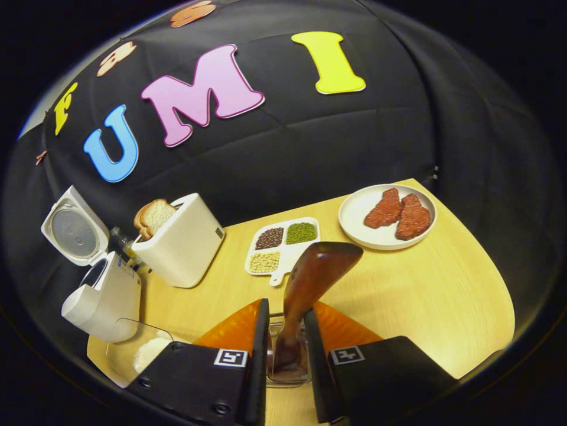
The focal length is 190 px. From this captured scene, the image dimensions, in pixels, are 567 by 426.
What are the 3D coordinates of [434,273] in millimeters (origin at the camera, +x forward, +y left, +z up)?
(205, -230, -101)

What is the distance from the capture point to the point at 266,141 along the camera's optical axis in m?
0.514

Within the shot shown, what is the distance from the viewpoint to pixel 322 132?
1.627ft

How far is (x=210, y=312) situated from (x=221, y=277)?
0.097m

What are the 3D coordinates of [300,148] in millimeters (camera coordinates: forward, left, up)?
(525, -51, 212)

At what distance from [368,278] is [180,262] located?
0.361 m

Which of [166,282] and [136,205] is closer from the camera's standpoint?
[166,282]

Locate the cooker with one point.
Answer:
(101, 302)

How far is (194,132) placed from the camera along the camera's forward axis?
19.31 inches

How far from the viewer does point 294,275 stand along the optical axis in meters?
0.103

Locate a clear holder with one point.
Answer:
(287, 381)

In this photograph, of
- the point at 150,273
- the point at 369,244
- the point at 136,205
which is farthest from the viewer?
the point at 136,205

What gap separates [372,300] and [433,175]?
0.636 metres

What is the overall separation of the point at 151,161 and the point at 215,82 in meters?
0.374

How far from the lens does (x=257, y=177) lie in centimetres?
57.7

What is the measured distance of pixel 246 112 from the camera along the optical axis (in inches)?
18.20

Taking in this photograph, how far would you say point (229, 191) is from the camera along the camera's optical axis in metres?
0.605

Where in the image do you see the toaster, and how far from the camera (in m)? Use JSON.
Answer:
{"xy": [177, 239], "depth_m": 0.352}

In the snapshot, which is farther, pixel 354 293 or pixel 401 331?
pixel 354 293

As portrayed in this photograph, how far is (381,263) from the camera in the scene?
0.269 metres
